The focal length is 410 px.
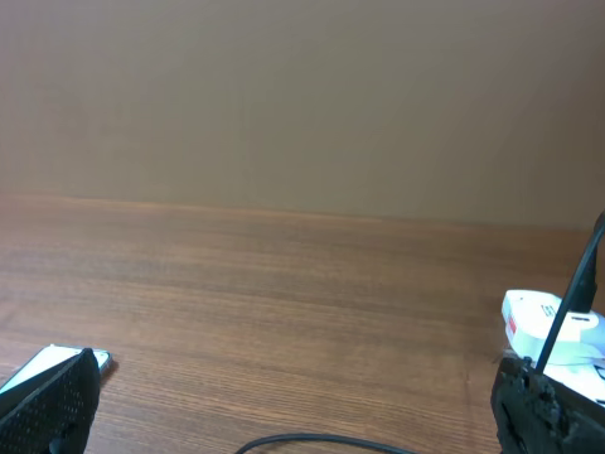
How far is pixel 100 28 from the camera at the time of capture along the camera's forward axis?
58.3 cm

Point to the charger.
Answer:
(314,438)

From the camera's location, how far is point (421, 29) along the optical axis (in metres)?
0.510

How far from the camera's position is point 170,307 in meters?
0.428

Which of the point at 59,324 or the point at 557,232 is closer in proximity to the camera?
the point at 59,324

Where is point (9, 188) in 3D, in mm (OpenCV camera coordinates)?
(-542, -71, 743)

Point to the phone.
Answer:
[38,370]

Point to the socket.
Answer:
[565, 333]

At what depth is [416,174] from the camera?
591 millimetres

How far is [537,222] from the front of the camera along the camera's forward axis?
0.589 meters

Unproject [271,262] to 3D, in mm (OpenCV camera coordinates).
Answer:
(-38, 44, 507)

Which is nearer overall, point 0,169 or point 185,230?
point 185,230

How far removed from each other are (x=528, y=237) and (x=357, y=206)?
240 mm

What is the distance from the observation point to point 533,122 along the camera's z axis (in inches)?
21.01

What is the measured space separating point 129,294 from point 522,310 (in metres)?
0.390

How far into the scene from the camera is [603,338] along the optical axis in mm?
306

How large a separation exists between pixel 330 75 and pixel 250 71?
114 mm

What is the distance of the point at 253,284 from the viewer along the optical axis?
46.6 cm

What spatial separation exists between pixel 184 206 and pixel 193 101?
171 mm

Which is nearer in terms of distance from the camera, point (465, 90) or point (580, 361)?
point (580, 361)
